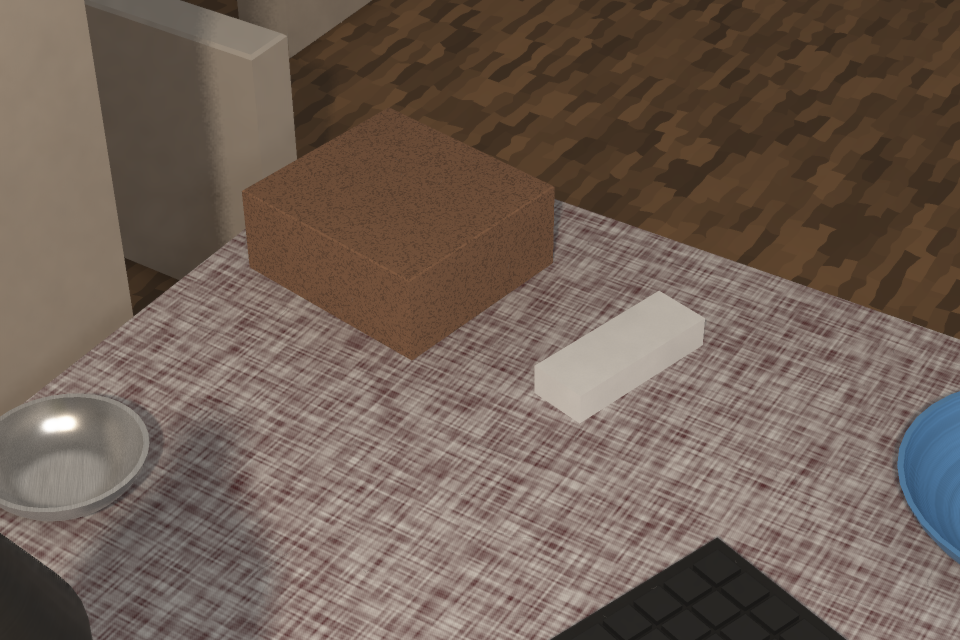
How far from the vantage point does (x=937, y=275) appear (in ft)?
7.305

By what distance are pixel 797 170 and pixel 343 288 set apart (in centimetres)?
147.5

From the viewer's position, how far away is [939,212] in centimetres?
233.2

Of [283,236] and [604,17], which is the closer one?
[283,236]

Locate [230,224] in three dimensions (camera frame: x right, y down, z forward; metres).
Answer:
(-0.287, -0.110, 2.111)

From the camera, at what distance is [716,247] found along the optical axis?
7.465 ft

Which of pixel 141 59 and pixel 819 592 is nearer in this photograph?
pixel 819 592

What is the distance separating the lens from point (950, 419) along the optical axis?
0.937m

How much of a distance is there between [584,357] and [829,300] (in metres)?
0.165

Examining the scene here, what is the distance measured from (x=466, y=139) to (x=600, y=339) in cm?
149.5

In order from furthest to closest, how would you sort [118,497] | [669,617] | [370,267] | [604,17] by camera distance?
[604,17], [370,267], [118,497], [669,617]

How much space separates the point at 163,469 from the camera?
95.2 centimetres

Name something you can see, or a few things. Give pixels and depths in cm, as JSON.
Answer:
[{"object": "bowl", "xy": [68, 455], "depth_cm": 95.5}, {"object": "block", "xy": [618, 356], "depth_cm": 99.2}]

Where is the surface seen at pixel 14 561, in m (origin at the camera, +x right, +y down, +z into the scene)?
(-0.135, 0.070, 0.531)

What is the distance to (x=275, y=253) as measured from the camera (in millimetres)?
1062

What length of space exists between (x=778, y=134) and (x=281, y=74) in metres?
0.784

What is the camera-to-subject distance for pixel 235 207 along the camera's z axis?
6.856 feet

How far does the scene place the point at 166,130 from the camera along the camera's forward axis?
2.084 m
